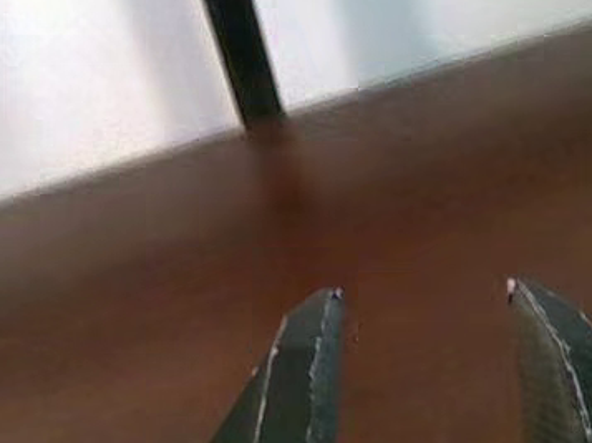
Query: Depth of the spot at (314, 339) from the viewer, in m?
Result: The spot at (314, 339) is at a depth of 0.089 m.
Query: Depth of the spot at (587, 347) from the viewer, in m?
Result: The spot at (587, 347) is at a depth of 0.082 m.
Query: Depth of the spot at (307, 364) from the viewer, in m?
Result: The spot at (307, 364) is at a depth of 0.084 m.
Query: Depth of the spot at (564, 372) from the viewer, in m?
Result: The spot at (564, 372) is at a depth of 0.079 m.
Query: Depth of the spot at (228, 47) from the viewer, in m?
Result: The spot at (228, 47) is at a depth of 0.655 m.
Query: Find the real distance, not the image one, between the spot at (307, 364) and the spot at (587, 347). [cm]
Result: The spot at (587, 347) lies at a distance from the spot at (307, 364) of about 3.5 cm.
